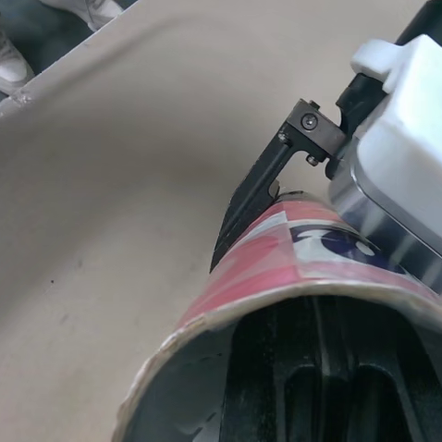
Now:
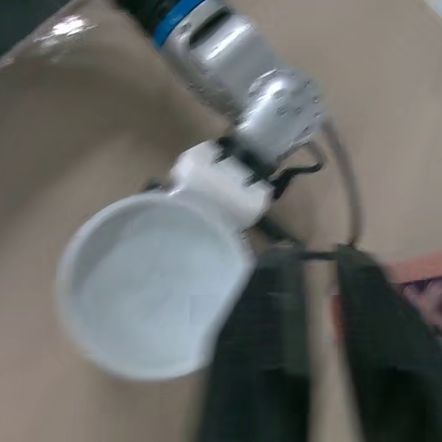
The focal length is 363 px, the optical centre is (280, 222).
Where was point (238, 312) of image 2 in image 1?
on the gripper
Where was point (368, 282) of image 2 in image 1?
on the gripper
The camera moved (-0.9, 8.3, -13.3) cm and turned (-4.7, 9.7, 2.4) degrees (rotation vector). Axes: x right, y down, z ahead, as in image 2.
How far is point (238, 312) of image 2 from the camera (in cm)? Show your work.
In image 1: it moves with the camera, so can't triangulate
Depth ≈ 6.7 cm
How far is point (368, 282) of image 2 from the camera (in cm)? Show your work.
In image 1: it moves with the camera, so can't triangulate
Depth ≈ 7.4 cm
